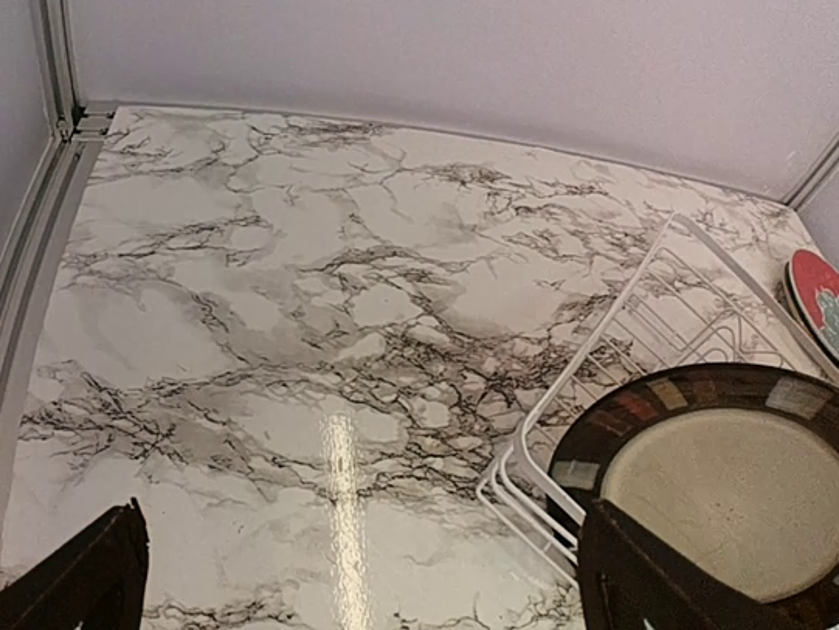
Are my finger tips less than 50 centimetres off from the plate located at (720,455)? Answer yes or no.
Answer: yes
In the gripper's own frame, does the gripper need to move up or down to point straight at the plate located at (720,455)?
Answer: down
